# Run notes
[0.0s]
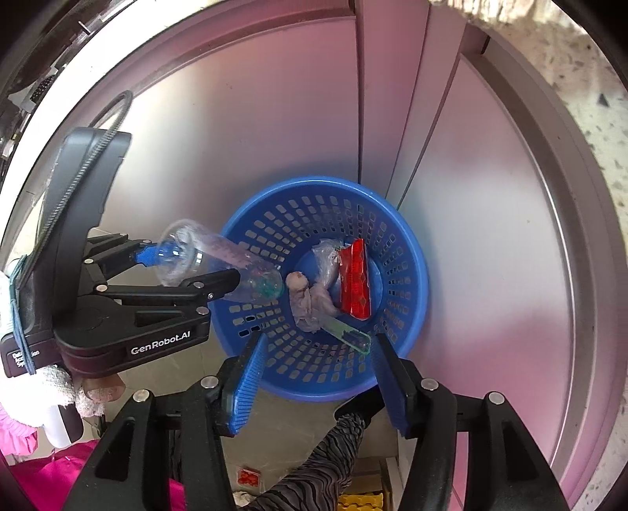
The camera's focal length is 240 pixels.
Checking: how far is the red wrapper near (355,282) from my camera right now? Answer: 41.9 cm
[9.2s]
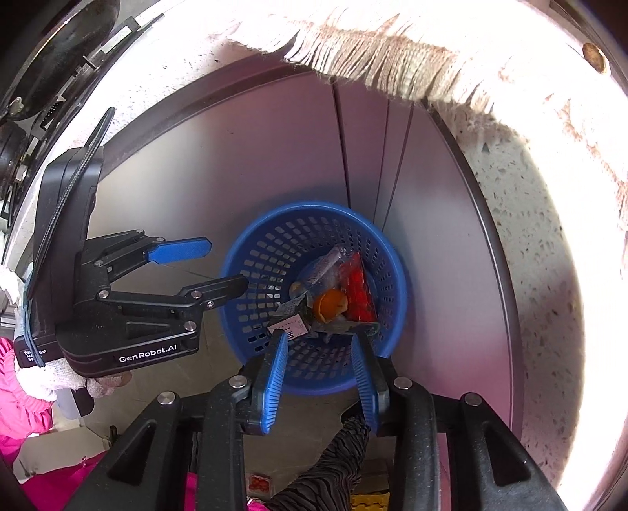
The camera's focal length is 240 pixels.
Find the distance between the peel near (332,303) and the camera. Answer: 45.9 cm
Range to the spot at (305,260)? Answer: 49.1 cm
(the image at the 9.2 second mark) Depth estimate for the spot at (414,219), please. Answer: 23.8 cm
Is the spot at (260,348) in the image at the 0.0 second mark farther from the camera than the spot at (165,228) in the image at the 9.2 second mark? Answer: no
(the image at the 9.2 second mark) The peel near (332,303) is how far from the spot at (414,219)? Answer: 26.0 cm
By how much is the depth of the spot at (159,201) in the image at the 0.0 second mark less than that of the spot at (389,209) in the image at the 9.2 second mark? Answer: 7.6 cm
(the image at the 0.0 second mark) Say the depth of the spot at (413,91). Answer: 16.6 cm
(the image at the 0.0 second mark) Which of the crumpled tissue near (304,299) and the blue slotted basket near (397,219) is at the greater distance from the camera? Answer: the crumpled tissue
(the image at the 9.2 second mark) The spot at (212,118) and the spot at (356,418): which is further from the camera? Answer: the spot at (356,418)
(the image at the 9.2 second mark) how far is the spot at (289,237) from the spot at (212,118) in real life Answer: 24.2 cm
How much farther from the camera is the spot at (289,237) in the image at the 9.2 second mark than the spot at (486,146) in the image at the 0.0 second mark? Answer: 28.5 cm
